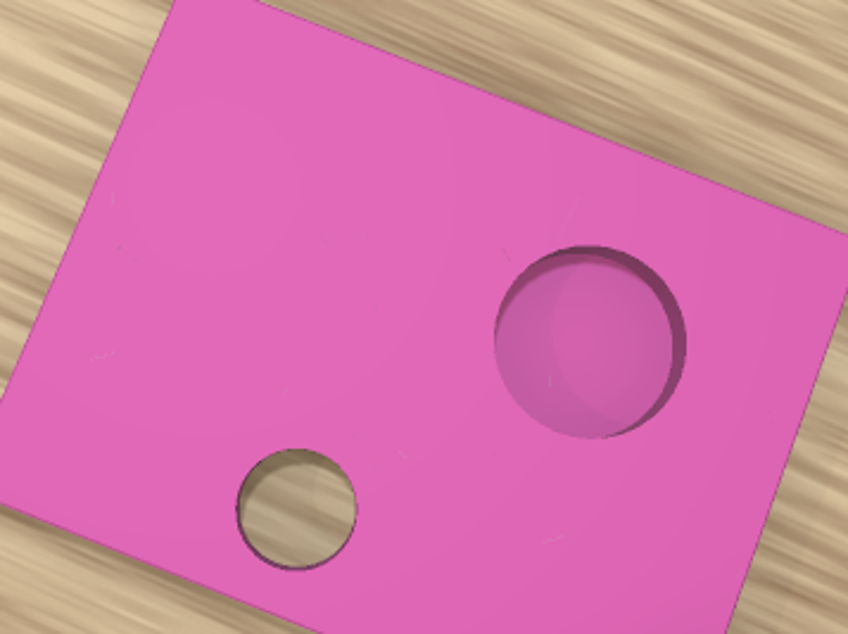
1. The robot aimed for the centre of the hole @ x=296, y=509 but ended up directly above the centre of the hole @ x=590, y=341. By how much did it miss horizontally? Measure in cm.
Around 5.7 cm
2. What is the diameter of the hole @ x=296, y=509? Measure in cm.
Around 2.0 cm
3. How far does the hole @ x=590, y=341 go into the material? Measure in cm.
Around 1.0 cm
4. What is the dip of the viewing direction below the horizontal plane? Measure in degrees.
Around 83 degrees
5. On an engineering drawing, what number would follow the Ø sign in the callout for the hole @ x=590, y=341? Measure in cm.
Around 3.3 cm
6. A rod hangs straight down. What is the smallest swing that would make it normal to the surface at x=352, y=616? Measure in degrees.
Around 0 degrees
